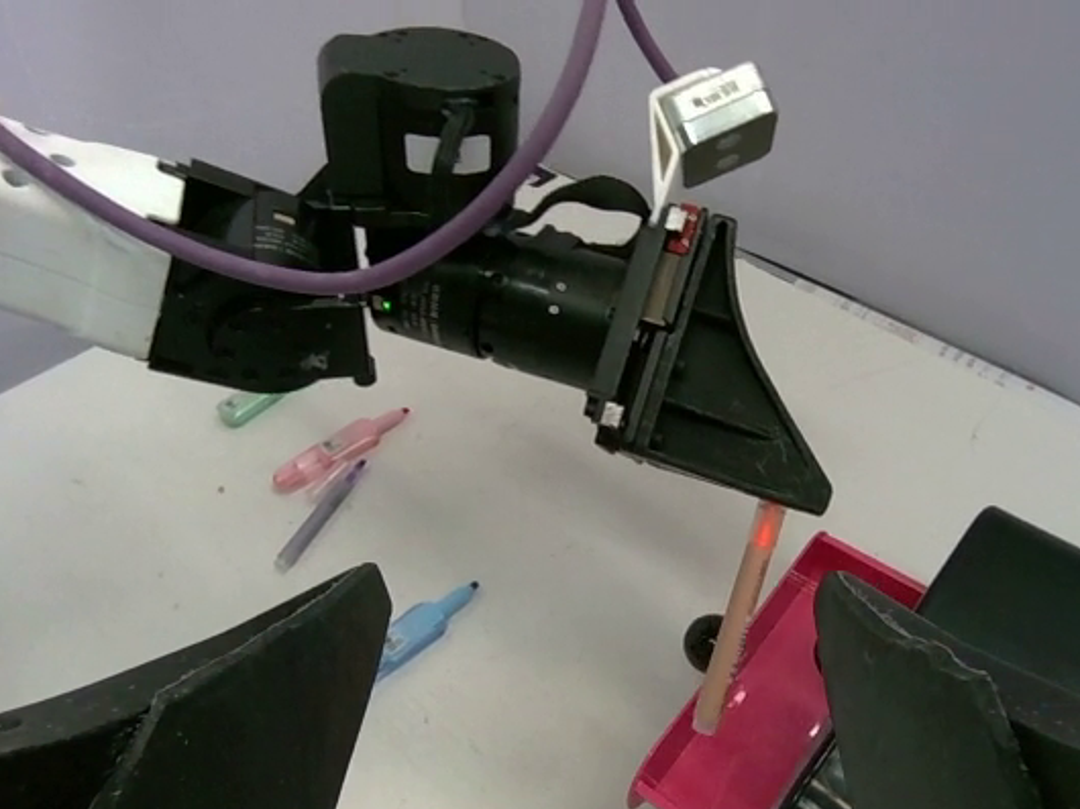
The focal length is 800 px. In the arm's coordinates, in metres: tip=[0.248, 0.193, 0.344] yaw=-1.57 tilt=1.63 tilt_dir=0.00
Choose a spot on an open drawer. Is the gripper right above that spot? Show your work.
Open drawer: pixel (795, 714)
Going straight down, the gripper lands: below the image
Offset right in the image ≈ 0.078 m
Offset up in the image ≈ 0.101 m
Image right, in the arm's axes = (cos(yaw), sin(yaw)) = (cos(-1.57), sin(-1.57)) = (0.001, -1.000)
Image up, in the arm's axes = (-sin(yaw), cos(yaw)) = (1.000, 0.001)
Move = offset right × image right + offset up × image up = 0.078 × (0.001, -1.000) + 0.101 × (1.000, 0.001) = (0.101, -0.078) m
Target = tip + move = (0.248, 0.193) + (0.101, -0.078) = (0.349, 0.115) m
Length of the move = √(0.101² + (-0.078)²) = 0.128 m
Lined up (within 0.02 m)? 0.128 ≥ 0.02, so no
